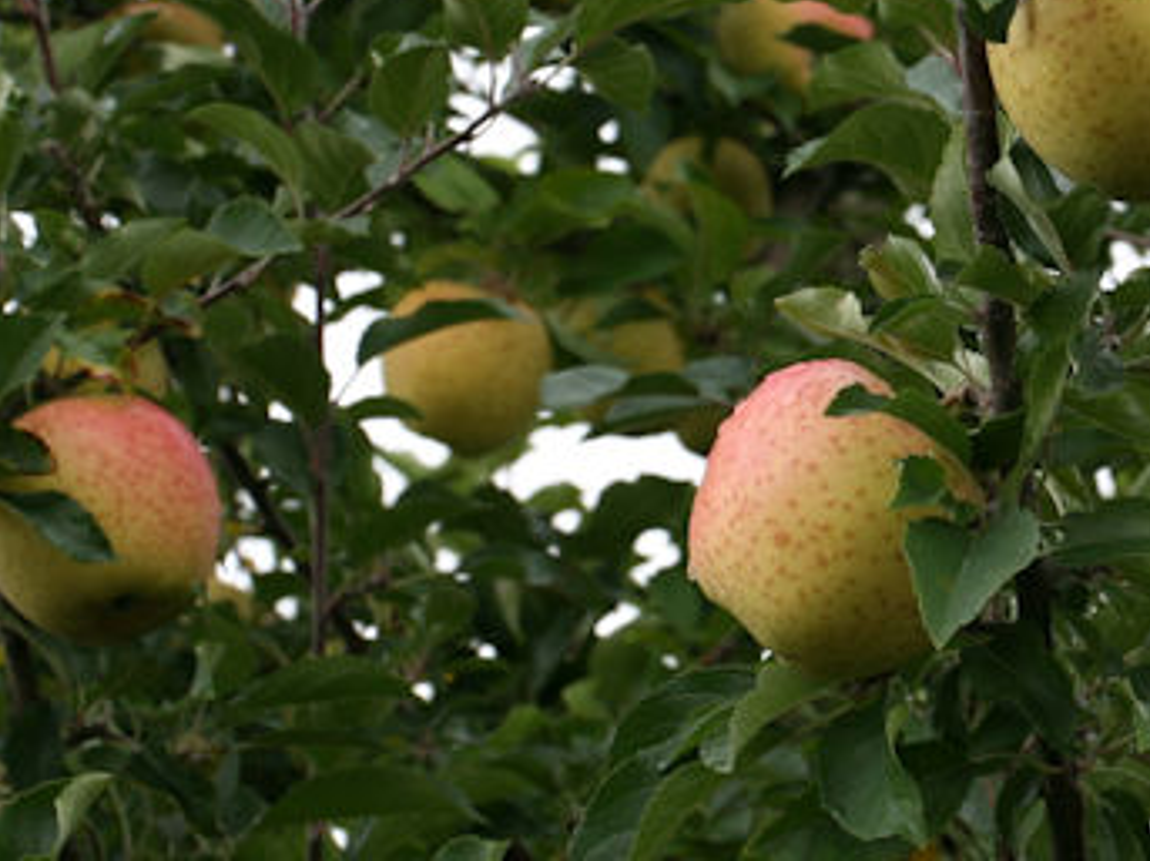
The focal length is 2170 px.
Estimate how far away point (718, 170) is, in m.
3.170
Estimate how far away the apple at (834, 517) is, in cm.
135.3
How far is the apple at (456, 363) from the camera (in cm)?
293.2
